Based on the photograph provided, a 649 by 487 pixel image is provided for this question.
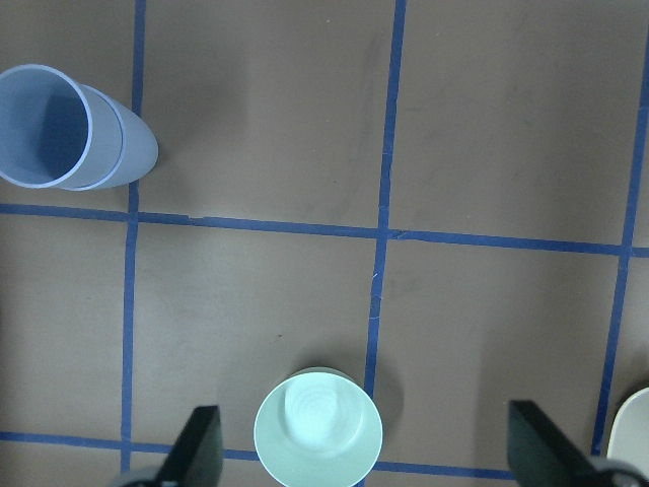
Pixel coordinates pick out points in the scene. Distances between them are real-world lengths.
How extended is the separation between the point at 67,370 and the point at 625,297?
0.56m

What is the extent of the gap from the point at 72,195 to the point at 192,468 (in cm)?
42.0

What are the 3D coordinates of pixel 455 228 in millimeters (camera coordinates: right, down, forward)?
(125, -16, 454)

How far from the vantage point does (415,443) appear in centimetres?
48.1

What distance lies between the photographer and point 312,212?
17.95 inches

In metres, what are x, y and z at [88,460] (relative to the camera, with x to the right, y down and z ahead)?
(-0.246, 0.223, 0.487)

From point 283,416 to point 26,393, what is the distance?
0.27 metres

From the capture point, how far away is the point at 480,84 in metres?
0.44

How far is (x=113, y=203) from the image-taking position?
46.1 cm

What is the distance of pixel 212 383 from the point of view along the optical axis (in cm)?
47.7

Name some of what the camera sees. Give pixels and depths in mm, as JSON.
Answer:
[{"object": "cups", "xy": [72, 127], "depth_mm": 392}]

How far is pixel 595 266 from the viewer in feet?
1.50

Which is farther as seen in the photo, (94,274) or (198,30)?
(94,274)

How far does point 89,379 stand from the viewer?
1.571 ft

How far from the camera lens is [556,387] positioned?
1.544ft

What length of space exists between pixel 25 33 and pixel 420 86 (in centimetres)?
37.7

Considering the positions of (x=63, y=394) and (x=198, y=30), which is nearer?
(x=198, y=30)
